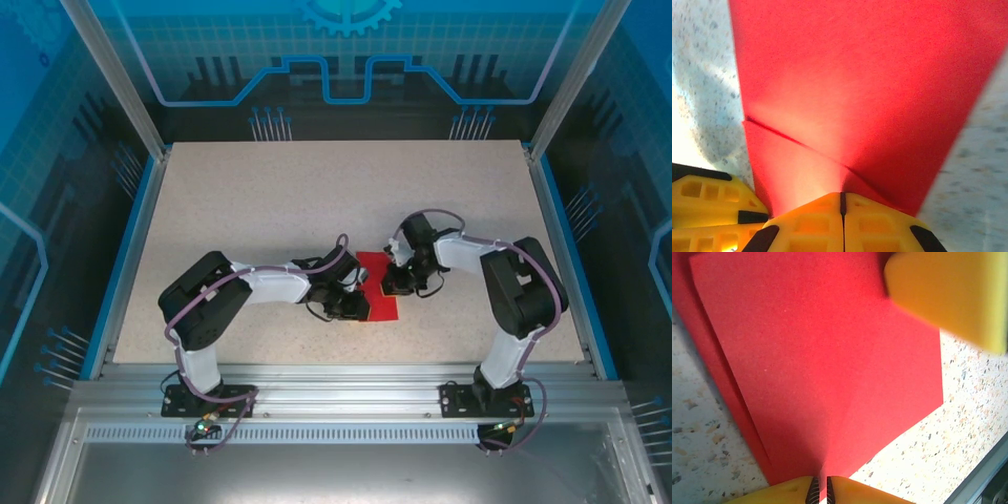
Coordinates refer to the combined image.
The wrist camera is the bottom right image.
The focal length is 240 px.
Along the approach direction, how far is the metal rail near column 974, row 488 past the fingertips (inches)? 3.9
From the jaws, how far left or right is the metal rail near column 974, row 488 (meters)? right: 0.149
